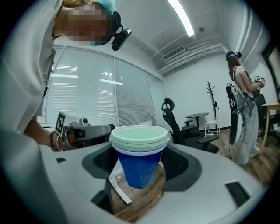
[request] What's the range from the camera to the black office chair at (175, 122)? Tell me briefly.
[reply] The camera is 2.0ft from the black office chair at (175, 122).
[request] Depth order question: does point (140, 81) come after point (96, 130) going away from the camera? Yes or no?
[reply] Yes.
[request] Which lies at the greater depth: point (103, 73) or point (157, 114)? Tell me briefly.
[reply] Point (157, 114) is further away.
[request] Tell me if point (159, 66) is beyond 21ft from the camera. Yes or no?
[reply] No.
[request] How much distance lies between the black office chair at (175, 122) and point (159, 66), point to point? Tell me briefly.
[reply] Around 10.2ft.
[request] Need depth of point (186, 84) from the camera. Tell me briefly.
[reply] It's about 7.2ft away.
[request] Where along the depth axis is point (163, 88), counting from the camera? Tell me briefly.
[reply] About 8.7ft.
[request] Not the pixel distance, the real one: how far is point (96, 130) from point (157, 114)? Tell me briefly.
[reply] Looks like 6.3ft.
